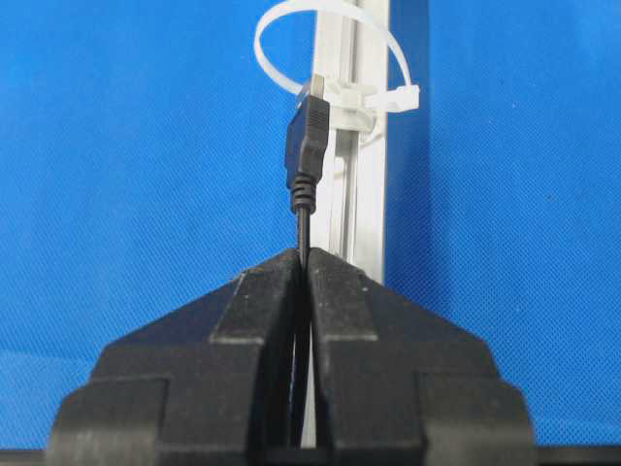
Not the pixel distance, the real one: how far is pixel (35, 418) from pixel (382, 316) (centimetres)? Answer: Somewhere around 15.5 cm.
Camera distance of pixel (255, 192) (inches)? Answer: Roughly 9.8 in from the viewpoint.
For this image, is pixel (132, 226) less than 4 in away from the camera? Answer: No
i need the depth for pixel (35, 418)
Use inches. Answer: It's 8.2 in away.
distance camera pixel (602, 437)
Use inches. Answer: Pixel (602, 437) sits about 8.4 in away.
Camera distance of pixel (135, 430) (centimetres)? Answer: Close to 7.6 cm.
